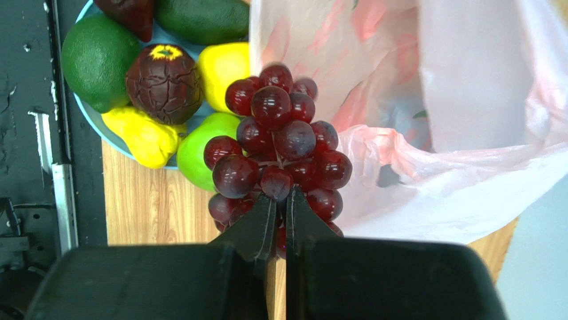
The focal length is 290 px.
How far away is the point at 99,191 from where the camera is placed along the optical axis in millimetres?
340

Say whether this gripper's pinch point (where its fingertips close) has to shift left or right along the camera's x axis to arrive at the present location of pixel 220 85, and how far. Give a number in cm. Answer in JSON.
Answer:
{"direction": "left", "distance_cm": 5.6}

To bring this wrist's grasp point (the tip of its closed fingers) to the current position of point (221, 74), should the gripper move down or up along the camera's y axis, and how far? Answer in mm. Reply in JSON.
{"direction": "up", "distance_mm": 96}

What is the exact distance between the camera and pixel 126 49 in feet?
0.826

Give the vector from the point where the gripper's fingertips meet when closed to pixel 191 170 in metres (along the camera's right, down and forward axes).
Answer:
(-0.082, -0.007, 0.119)

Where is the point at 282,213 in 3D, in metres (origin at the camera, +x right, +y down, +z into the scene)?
(0.001, 0.021, 0.112)

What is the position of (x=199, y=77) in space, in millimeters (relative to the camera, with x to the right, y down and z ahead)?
(-74, -74, 258)

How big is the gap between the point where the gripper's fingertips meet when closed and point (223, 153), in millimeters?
36

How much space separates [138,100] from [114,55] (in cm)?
4.7

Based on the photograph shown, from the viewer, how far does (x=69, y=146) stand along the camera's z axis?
0.321m

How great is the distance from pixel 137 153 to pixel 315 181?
211mm

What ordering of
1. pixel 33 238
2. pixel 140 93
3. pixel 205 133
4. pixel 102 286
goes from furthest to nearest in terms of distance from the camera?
1. pixel 33 238
2. pixel 205 133
3. pixel 140 93
4. pixel 102 286

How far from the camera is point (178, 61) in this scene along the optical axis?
0.232 m

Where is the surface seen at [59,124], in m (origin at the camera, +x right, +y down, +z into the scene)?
(-0.239, -0.038, 0.306)

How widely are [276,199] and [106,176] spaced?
0.956 ft

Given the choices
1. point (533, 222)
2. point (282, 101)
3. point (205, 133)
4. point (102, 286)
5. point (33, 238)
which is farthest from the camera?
point (533, 222)

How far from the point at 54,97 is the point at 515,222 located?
2.512 feet

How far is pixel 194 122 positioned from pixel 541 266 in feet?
2.123

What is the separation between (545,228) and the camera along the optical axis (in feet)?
1.673

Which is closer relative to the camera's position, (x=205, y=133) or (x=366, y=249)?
(x=366, y=249)

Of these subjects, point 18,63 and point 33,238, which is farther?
point 33,238

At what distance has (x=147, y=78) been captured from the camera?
22.7 cm

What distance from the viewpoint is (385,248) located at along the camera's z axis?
0.110ft

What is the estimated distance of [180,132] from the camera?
292 millimetres

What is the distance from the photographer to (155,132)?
27.4 centimetres

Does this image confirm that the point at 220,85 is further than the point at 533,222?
No

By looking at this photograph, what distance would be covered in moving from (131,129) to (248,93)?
0.178 meters
